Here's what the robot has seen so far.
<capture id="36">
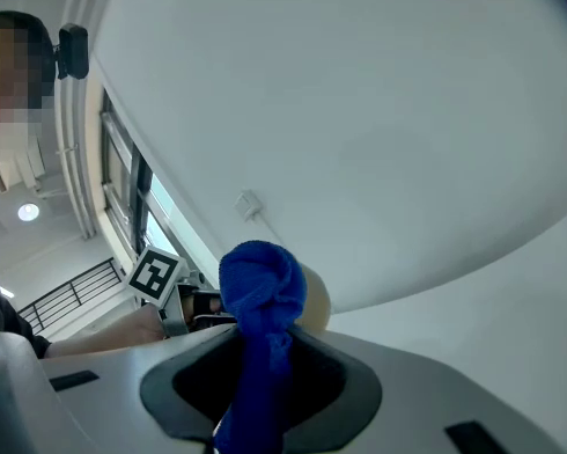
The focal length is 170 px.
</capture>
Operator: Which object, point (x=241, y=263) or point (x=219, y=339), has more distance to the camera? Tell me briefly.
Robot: Point (x=241, y=263) is more distant.
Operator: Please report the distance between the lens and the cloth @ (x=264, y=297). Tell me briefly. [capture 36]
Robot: It's 9.1 centimeters away.
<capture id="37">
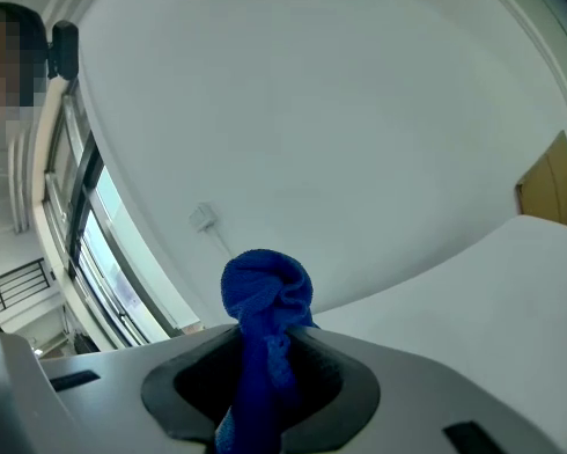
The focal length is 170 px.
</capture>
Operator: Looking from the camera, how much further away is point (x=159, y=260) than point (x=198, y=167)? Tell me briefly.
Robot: About 10.4 centimeters further away.
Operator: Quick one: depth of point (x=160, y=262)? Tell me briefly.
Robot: Depth: 69.8 centimeters.
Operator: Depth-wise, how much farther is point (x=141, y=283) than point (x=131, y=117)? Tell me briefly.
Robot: Depth difference is 67.0 centimeters.
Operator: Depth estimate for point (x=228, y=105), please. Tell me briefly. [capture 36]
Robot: It's roughly 53.6 centimeters from the lens.
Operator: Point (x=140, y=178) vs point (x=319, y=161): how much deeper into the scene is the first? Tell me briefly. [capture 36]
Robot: Point (x=140, y=178) is 105.3 centimeters farther back.
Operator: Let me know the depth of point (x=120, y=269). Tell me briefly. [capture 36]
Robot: Looks like 307.1 centimeters.
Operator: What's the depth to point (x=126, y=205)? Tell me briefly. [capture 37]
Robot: Roughly 67.7 centimeters from the viewpoint.
